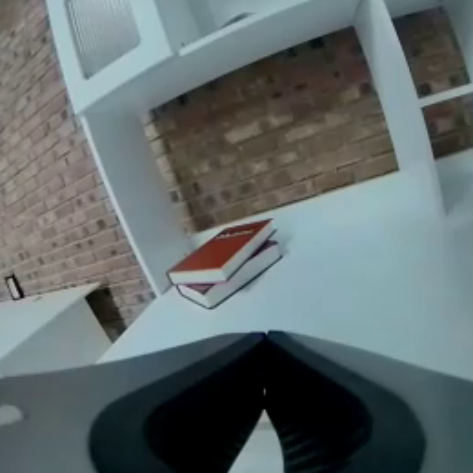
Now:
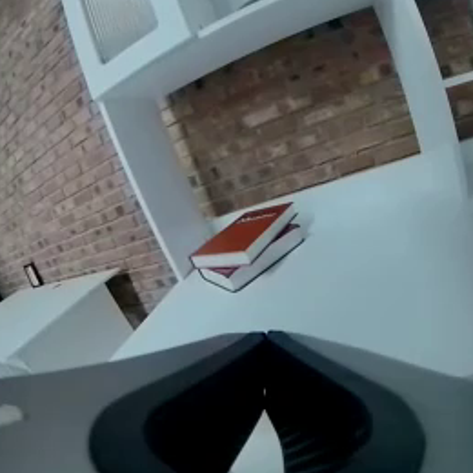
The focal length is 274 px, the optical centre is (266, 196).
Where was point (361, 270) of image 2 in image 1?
[336, 287]
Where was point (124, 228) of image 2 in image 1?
[105, 242]
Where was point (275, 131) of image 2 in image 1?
[256, 148]
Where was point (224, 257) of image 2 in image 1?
[201, 273]
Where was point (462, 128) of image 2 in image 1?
[440, 146]
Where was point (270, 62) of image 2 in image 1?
[252, 80]
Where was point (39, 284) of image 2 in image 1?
[19, 297]
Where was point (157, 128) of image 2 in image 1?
[139, 143]
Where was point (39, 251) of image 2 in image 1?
[20, 263]
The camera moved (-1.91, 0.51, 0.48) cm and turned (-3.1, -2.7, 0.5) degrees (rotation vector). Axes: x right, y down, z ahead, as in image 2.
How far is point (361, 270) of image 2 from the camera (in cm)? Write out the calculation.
In image 1: (336, 287)
Lens distortion: small
Without the rotation = (336, 287) rotated by (3.1, 2.7, -0.5) degrees = (349, 271)
Parallax in x = 349 - 361 = -12 px
Pixels from centre = 349 - 266 = 83 px
Depth = (focal length × move right - pixels from centre × move ahead) / parallax = (274 × (-1.91) - 83 × 0.48) / (-12) = (-523.34 - 39.84) / (-12) = -563.18 / (-12) = 46.9 cm
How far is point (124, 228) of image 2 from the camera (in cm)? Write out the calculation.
In image 1: (105, 242)
Lens distortion: too large to triangulate
Depth by eye ≈ 109.3 cm
